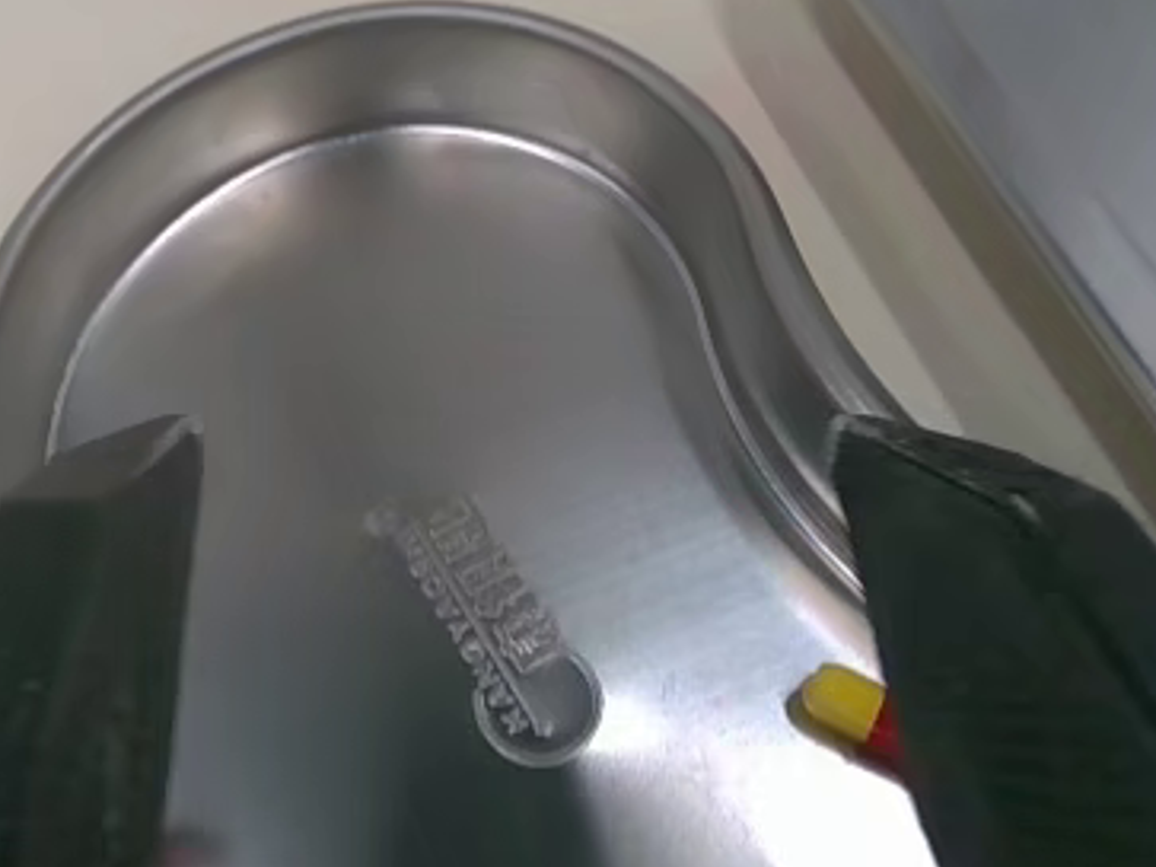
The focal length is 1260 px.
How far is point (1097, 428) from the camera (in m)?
0.168
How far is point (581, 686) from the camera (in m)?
0.148
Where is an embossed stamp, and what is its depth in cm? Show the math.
Position in the image: (485, 629)
Endpoints: (430, 509), (567, 757)
Apparent size = sqrt((567 - 430)**2 + (757 - 509)**2) = 283 px
Physical size ~ 3.5 cm
Distance = focal length * physical size / apparent size = 1260 * 3.5 / 283 = 15.6 cm
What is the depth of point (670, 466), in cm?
16.0
